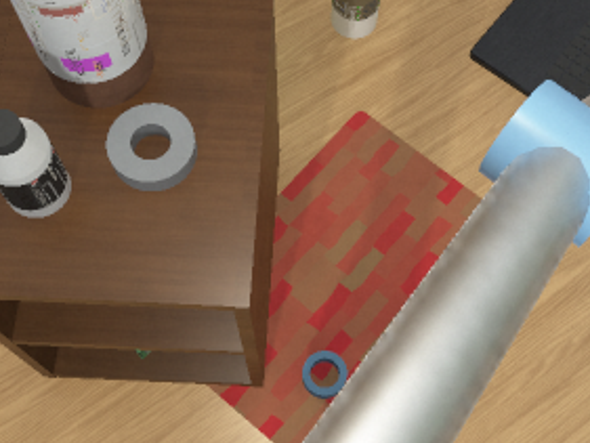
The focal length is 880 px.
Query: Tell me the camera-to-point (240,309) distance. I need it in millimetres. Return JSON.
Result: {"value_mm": 677}
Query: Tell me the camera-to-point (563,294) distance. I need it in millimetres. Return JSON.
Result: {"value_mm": 998}
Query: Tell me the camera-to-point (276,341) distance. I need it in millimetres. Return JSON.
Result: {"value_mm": 979}
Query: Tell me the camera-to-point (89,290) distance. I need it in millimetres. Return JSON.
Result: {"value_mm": 676}
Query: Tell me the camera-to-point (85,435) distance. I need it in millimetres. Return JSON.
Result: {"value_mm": 942}
